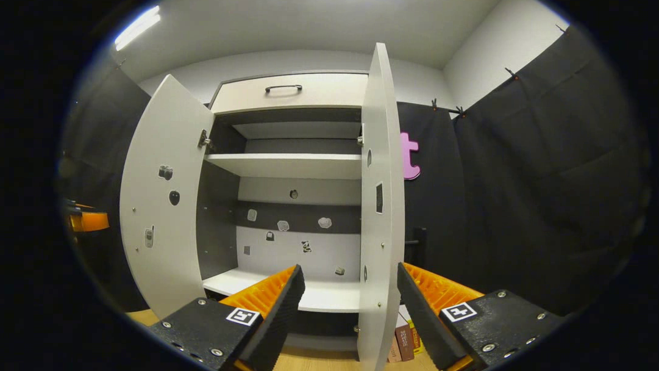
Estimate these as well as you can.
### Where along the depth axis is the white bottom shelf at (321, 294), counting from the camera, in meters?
0.513

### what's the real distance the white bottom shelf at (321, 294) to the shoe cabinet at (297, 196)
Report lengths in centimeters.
41.3

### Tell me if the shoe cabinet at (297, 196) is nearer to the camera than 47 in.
yep

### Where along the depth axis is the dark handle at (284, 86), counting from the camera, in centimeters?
48.2

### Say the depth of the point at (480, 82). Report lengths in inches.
38.3

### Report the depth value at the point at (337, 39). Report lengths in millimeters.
1429

